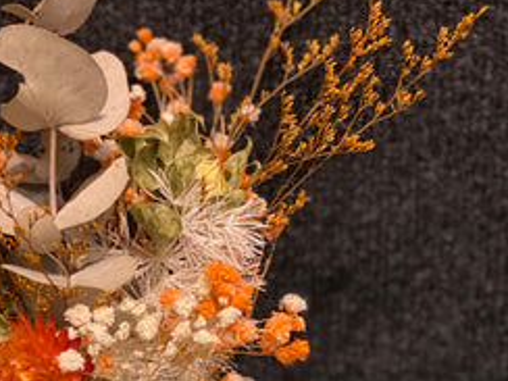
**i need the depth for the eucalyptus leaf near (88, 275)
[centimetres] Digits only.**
55.3

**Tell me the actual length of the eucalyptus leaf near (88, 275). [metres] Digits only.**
0.053

